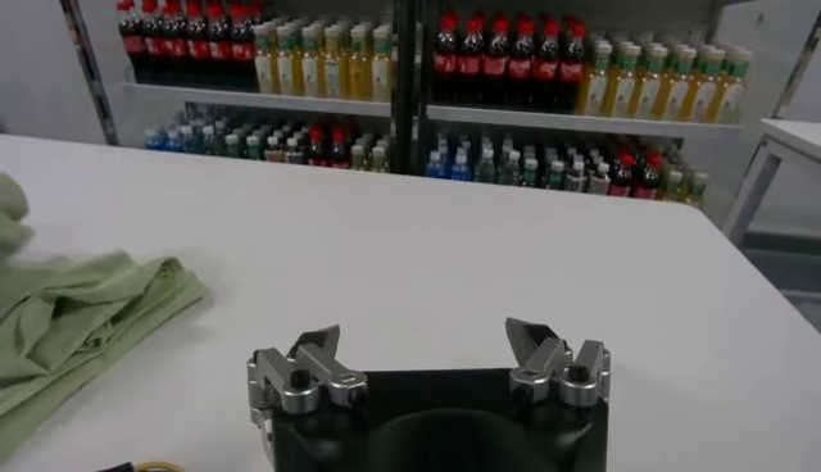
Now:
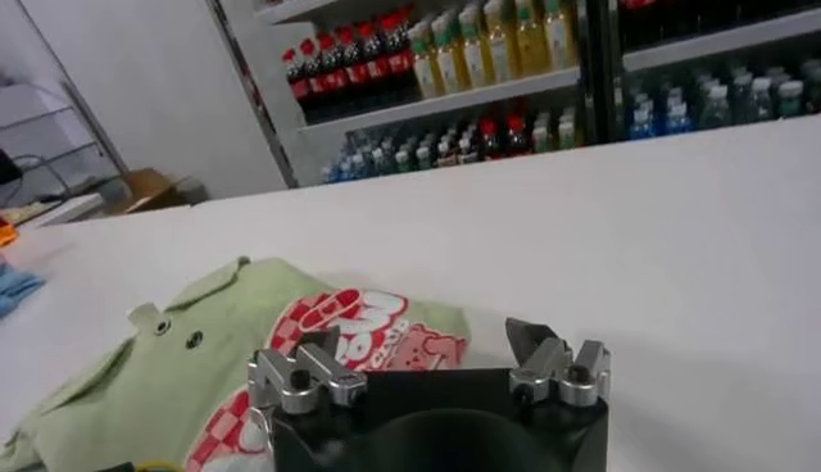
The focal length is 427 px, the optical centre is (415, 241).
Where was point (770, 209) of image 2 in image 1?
[385, 228]
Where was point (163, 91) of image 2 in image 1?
out of view
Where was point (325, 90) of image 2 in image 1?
[161, 54]
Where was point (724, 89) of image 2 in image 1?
[491, 152]
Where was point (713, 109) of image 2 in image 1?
[484, 165]
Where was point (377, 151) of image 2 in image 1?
[209, 128]
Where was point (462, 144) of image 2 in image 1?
[290, 142]
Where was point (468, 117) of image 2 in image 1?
[305, 120]
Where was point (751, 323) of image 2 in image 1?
[321, 284]
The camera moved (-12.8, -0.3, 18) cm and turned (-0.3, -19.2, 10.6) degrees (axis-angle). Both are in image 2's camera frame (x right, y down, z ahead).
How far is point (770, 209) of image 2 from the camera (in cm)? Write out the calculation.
Same point in image 1: (385, 228)
Lens distortion: small
Corrected for the turn = (385, 228) rotated by (0.3, 19.2, -10.6) degrees = (528, 218)
Parallax in x = 528 - 770 = -242 px
Pixels from centre = 528 - 415 = 113 px
Depth = (focal length × move right - pixels from centre × move ahead) / parallax = (427 × (-12.8) - 113 × 18) / (-242) = (-5465.6 - 2034) / (-242) = -7499.6 / (-242) = 31.0 cm
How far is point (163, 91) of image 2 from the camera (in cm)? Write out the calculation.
Same point in image 1: out of view, so can't triangulate
Depth by eye ≈ 233.7 cm
